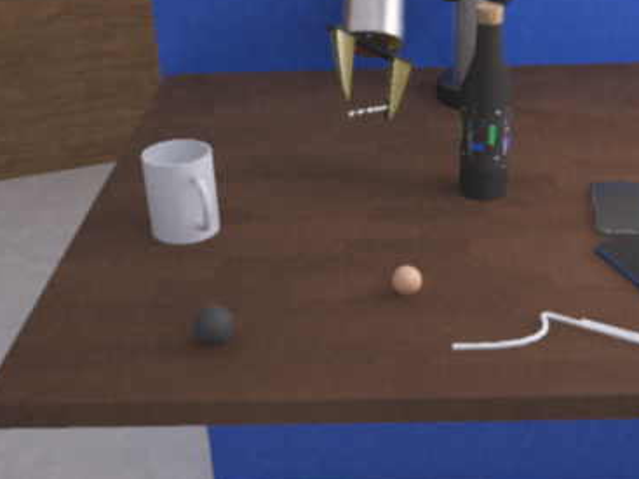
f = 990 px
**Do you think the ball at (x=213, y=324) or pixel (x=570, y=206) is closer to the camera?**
the ball at (x=213, y=324)

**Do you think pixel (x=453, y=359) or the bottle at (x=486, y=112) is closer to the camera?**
pixel (x=453, y=359)

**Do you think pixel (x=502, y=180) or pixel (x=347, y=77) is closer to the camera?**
pixel (x=347, y=77)

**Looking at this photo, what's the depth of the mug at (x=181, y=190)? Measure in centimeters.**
approximately 113.2 cm

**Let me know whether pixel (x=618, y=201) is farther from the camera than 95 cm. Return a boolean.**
true

